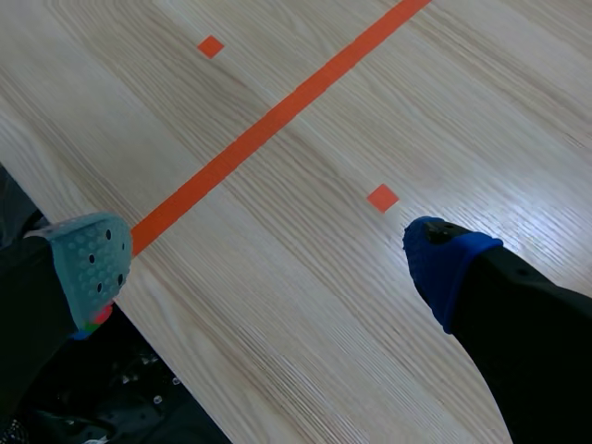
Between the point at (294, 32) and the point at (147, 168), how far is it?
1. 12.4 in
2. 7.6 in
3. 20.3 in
2
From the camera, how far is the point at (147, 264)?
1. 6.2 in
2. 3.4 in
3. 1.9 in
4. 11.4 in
4
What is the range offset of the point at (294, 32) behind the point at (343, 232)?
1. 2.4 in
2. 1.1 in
1
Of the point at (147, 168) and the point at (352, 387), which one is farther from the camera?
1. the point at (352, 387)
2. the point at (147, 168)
2
